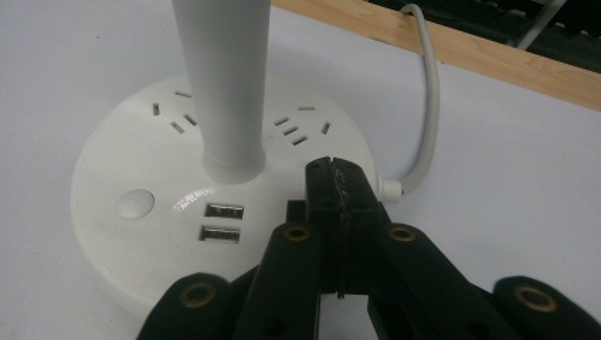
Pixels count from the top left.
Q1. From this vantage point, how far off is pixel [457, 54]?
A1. 28.4cm

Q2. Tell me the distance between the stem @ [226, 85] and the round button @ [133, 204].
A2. 5.6cm

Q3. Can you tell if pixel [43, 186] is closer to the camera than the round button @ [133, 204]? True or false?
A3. false

